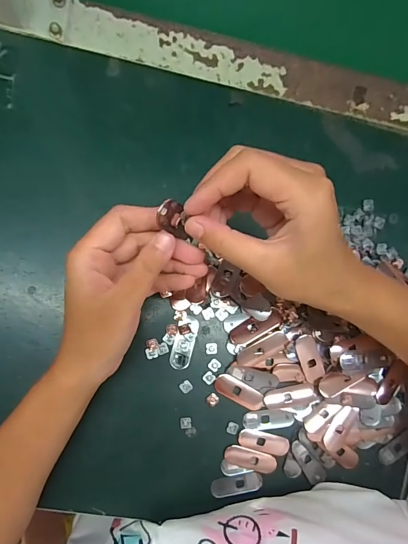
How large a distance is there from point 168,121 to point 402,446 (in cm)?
37.6

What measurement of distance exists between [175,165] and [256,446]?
26.4 cm

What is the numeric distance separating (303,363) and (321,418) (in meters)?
0.05

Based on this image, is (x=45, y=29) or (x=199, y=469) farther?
(x=45, y=29)

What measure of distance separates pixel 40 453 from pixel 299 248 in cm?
23.1

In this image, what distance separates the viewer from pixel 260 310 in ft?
1.08

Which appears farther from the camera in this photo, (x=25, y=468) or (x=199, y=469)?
(x=199, y=469)

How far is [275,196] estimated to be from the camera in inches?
8.47

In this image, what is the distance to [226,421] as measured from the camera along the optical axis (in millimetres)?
311

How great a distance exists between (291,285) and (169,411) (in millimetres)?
162

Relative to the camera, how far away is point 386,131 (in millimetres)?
388

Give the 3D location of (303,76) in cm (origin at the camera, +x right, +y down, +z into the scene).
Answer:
(8.6, -16.5, 38.3)

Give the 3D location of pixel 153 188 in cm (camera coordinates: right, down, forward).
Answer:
(-4.6, -6.7, 33.9)

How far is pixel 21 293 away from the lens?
30.4 centimetres

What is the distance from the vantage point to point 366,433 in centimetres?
32.8

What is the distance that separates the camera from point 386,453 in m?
0.34

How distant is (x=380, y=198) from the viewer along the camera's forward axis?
373mm

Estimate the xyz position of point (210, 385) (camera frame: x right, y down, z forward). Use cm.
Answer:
(0.6, 10.6, 31.4)

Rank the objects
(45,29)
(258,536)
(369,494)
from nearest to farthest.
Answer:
(258,536)
(369,494)
(45,29)

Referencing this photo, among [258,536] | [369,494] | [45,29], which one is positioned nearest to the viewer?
[258,536]

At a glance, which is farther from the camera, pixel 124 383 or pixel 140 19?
pixel 140 19

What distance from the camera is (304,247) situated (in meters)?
0.22
